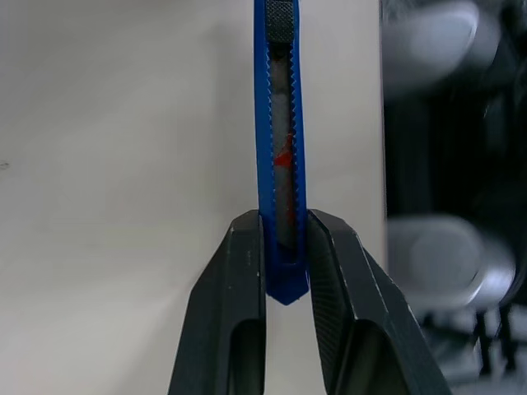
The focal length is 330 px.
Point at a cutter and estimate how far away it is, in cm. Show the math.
Position in the image: (280, 148)
Edge pixels: (256, 153), (303, 151)
Apparent size = sqrt((303 - 256)^2 + (153 - 151)^2) = 47 px
True size: about 1.3 cm
Distance = focal length * true size / apparent size = 330 * 1.3 / 47 = 9.1 cm
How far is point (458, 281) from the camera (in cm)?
26.9
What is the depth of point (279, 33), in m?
0.096
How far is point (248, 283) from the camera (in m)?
0.064
